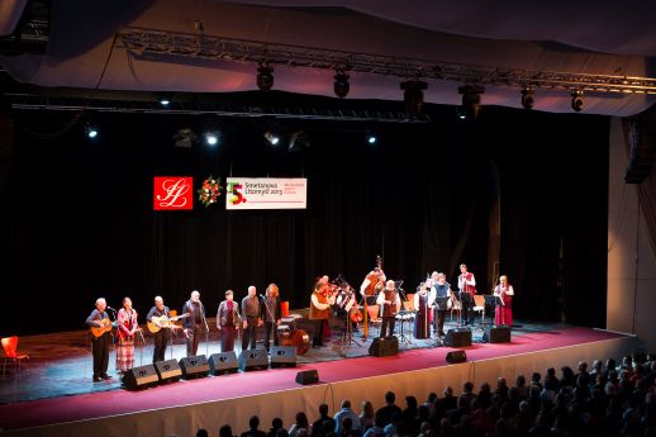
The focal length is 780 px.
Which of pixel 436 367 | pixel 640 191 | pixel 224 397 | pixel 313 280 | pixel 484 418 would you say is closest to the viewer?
pixel 484 418

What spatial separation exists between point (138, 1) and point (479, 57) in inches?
219

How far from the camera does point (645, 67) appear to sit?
14.4m

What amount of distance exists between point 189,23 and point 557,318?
12959 millimetres

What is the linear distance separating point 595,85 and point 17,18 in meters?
9.78

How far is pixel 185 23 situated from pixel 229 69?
1300mm

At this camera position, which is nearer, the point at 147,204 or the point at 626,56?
the point at 626,56

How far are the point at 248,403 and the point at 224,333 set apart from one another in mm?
2779

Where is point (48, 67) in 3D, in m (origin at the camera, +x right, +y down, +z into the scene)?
(-3.57, -1.93, 9.80)

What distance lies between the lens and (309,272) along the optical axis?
19620 millimetres

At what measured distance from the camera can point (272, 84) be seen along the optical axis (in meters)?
11.3

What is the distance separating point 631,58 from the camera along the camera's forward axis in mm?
14036

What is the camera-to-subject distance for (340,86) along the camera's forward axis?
11.7 meters

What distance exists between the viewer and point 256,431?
8565 mm

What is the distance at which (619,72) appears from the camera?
46.0ft

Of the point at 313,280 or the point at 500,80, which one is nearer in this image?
the point at 500,80

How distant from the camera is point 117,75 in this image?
34.7ft

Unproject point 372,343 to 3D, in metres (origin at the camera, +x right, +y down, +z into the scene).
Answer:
(0.82, 2.30, 14.25)

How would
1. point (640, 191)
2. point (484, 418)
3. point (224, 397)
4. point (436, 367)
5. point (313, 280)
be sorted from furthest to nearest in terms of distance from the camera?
point (313, 280) → point (640, 191) → point (436, 367) → point (224, 397) → point (484, 418)

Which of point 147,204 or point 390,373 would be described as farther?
point 147,204

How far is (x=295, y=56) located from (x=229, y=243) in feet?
27.6

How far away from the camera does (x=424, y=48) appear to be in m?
11.6

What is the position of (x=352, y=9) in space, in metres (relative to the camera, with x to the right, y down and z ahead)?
(0.31, -2.62, 9.73)
